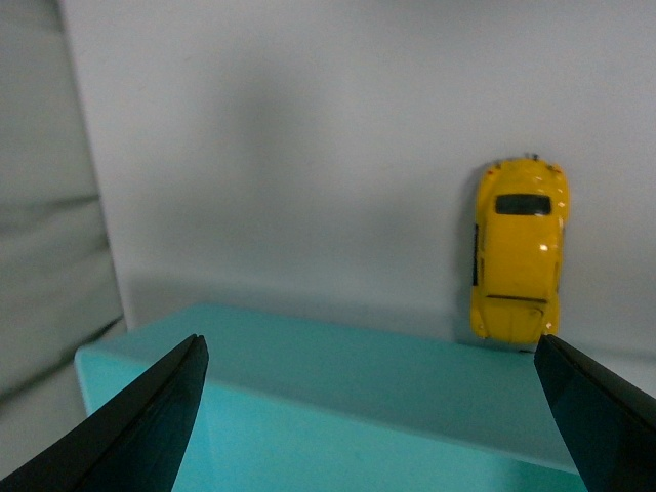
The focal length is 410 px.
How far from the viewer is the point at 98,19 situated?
1.007ft

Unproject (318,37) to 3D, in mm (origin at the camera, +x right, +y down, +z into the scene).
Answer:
(-6, -132, 250)

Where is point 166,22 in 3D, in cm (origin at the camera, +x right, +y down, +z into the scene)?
(-11.4, -16.2, 28.6)

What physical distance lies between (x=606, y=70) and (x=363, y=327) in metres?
0.203

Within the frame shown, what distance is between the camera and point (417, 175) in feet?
0.814

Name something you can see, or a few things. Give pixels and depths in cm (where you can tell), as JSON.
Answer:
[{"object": "white table", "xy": [308, 154], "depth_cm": 27.3}, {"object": "teal bin", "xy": [339, 395]}, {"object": "yellow beetle toy", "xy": [518, 251], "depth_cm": 19.8}]

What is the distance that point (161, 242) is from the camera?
13.51 inches

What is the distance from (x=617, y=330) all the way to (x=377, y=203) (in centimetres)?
15.4

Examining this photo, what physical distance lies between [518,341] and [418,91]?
5.94 inches

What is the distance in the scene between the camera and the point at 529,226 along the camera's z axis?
0.195 meters

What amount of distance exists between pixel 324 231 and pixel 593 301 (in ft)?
0.546

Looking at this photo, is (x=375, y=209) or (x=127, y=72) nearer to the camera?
(x=375, y=209)

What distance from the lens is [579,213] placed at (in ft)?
0.717

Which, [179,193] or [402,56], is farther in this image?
[179,193]

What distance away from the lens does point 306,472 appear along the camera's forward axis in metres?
0.344

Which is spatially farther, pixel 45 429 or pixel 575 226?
pixel 45 429

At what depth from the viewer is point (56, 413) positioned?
0.305 metres

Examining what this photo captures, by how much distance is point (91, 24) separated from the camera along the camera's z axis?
1.019 feet
